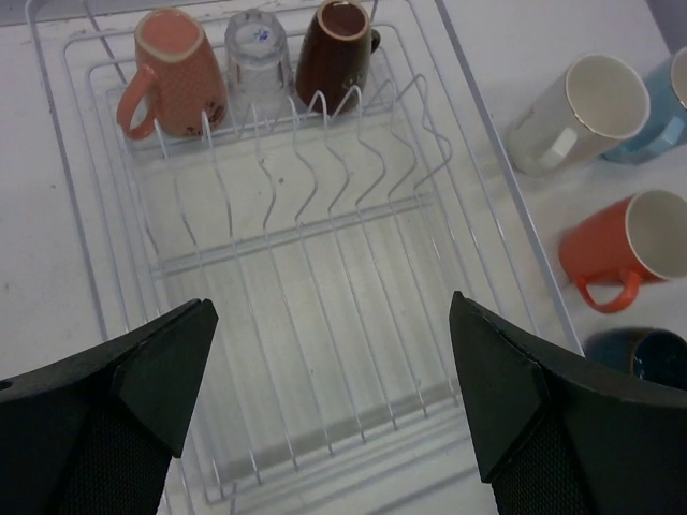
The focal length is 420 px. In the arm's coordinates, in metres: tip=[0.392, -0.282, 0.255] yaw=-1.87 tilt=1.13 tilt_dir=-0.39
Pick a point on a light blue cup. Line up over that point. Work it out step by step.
Light blue cup: at (663, 133)
Spot straight below the gripper: (291, 359)
Gap right in the image ≈ 0.335 m
Gap up in the image ≈ 0.204 m
Image right, in the arm's axes = (cos(yaw), sin(yaw)) = (cos(-1.87), sin(-1.87)) = (-0.295, -0.956)
Image up, in the arm's axes = (-sin(yaw), cos(yaw)) = (0.956, -0.295)
Move = gap right × image right + gap up × image up = 0.335 × (-0.295, -0.956) + 0.204 × (0.956, -0.295) = (0.096, -0.380) m
Target = tip + move = (0.392, -0.282) + (0.096, -0.380) = (0.488, -0.662) m
Distance to move = √(0.096² + (-0.380)²) = 0.392 m
Lined up before moving (within 0.02 m)? 0.392 ≥ 0.02, so no
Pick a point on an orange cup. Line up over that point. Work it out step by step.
Orange cup: at (630, 244)
Spot straight below the gripper: (291, 359)
Gap right in the image ≈ 0.273 m
Gap up in the image ≈ 0.091 m
Image right, in the arm's axes = (cos(yaw), sin(yaw)) = (cos(-1.87), sin(-1.87)) = (-0.295, -0.956)
Image up, in the arm's axes = (-sin(yaw), cos(yaw)) = (0.956, -0.295)
Move = gap right × image right + gap up × image up = 0.273 × (-0.295, -0.956) + 0.091 × (0.956, -0.295) = (0.006, -0.288) m
Target = tip + move = (0.392, -0.282) + (0.006, -0.288) = (0.398, -0.570) m
Distance to move = √(0.006² + (-0.288)²) = 0.288 m
Lined up before moving (within 0.02 m)? 0.288 ≥ 0.02, so no
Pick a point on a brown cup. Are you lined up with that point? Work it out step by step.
Brown cup: at (337, 45)
Spot straight below the gripper: (291, 359)
Gap right in the image ≈ 0.022 m
Gap up in the image ≈ 0.239 m
Image right, in the arm's axes = (cos(yaw), sin(yaw)) = (cos(-1.87), sin(-1.87)) = (-0.295, -0.956)
Image up, in the arm's axes = (-sin(yaw), cos(yaw)) = (0.956, -0.295)
Move = gap right × image right + gap up × image up = 0.022 × (-0.295, -0.956) + 0.239 × (0.956, -0.295) = (0.222, -0.092) m
Target = tip + move = (0.392, -0.282) + (0.222, -0.092) = (0.614, -0.374) m
Distance to move = √(0.222² + (-0.092)²) = 0.240 m
Lined up (within 0.02 m)? 0.240 ≥ 0.02, so no
